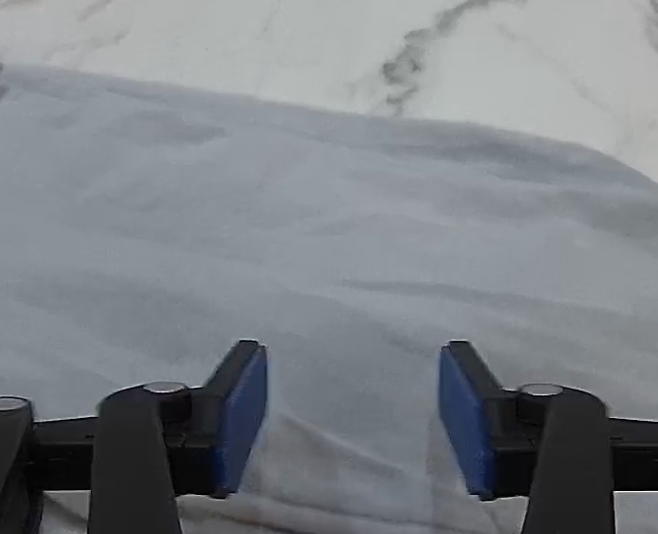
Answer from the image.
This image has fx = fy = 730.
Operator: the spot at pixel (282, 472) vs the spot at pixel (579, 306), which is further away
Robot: spot at pixel (579, 306)
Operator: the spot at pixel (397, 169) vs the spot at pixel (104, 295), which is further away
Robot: spot at pixel (397, 169)
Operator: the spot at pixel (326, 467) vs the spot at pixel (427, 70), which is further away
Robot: spot at pixel (427, 70)
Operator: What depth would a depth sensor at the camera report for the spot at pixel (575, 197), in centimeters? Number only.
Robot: 22
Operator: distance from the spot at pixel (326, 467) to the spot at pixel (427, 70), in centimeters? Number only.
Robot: 22
